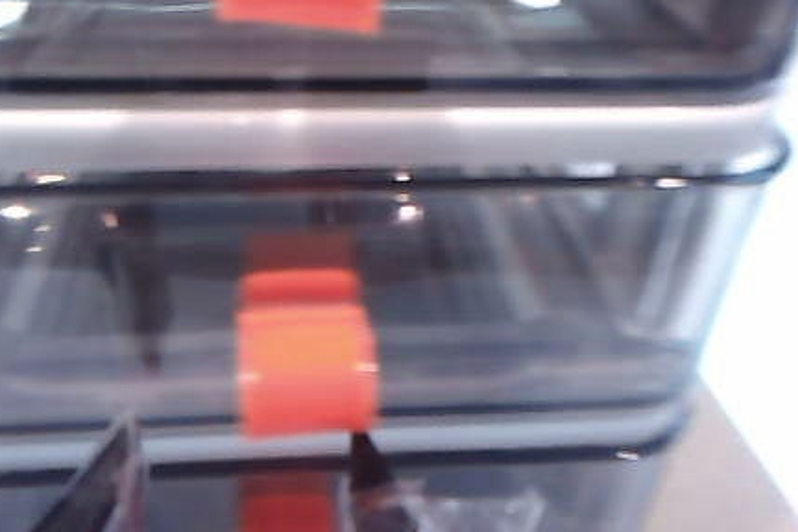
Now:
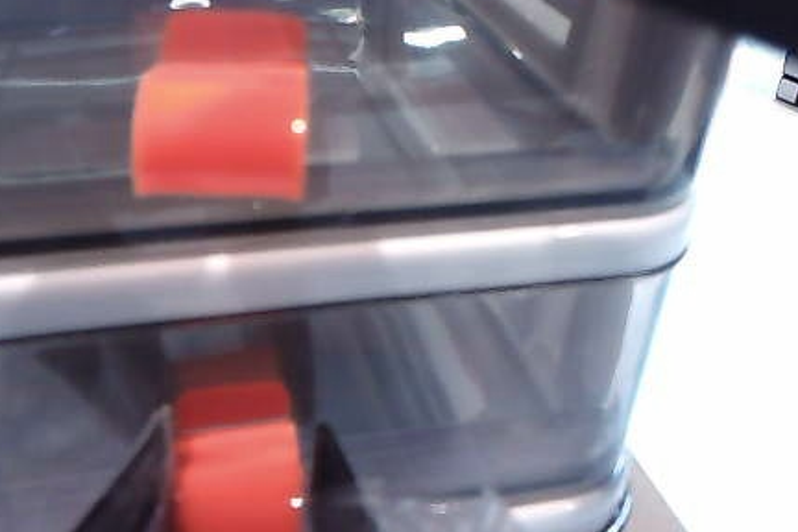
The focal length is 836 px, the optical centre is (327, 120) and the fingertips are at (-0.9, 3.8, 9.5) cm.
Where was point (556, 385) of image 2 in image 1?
[627, 299]
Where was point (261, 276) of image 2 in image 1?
[333, 133]
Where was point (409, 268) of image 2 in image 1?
[479, 138]
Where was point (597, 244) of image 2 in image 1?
[680, 130]
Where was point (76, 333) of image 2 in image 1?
[161, 185]
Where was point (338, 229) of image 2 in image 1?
[410, 94]
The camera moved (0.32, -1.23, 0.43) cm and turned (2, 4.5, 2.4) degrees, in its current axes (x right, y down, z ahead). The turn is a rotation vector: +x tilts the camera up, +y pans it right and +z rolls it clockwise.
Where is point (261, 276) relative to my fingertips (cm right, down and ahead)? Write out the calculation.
Same point in image 1: (333, 133)
Lens distortion: small
With the camera's turn undone = (333, 133) rotated by (-2, -4.5, -2.4) degrees = (268, 163)
Disparity in y = 163 - 276 = -113 px
Pixels from centre = 163 - 120 = 43 px
Depth = (focal length * move down - pixels from centre * move ahead) / disparity = (836 * (-1.23) - 43 * 0.43) / (-113) = (-1028.28 - 18.49) / (-113) = -1046.77 / (-113) = 9.3 cm
Right of the camera = (x - centre x) * depth / focal length = (261 - 327) * 9.3 / 836 = -0.7 cm
Down from the camera = (y - centre y) * depth / focal length = (276 - 120) * 9.3 / 836 = 1.7 cm
Offset = (right, down, depth) - fingertips = (-0.7, 1.7, 9.3) - (-0.9, 3.8, 9.5) = (0.2, -2.1, -0.2) cm
Between the fingers? no
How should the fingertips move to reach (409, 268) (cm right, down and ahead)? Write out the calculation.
Same point in image 1: (479, 138)
Lens distortion: small
With the camera's turn undone = (479, 138) rotated by (-2, -4.5, -2.4) degrees = (413, 162)
Disparity in y = 162 - 268 = -106 px
Pixels from centre = 162 - 120 = 42 px
Depth = (focal length * move down - pixels from centre * move ahead) / disparity = (836 * (-1.23) - 42 * 0.43) / (-106) = (-1028.28 - 18.06) / (-106) = -1046.34 / (-106) = 9.9 cm
Right of the camera = (x - centre x) * depth / focal length = (409 - 327) * 9.9 / 836 = 1.0 cm
Down from the camera = (y - centre y) * depth / focal length = (268 - 120) * 9.9 / 836 = 1.8 cm
Offset = (right, down, depth) - fingertips = (1.0, 1.8, 9.9) - (-0.9, 3.8, 9.5) = (1.9, -2.0, 0.4) cm
Between the fingers? maybe
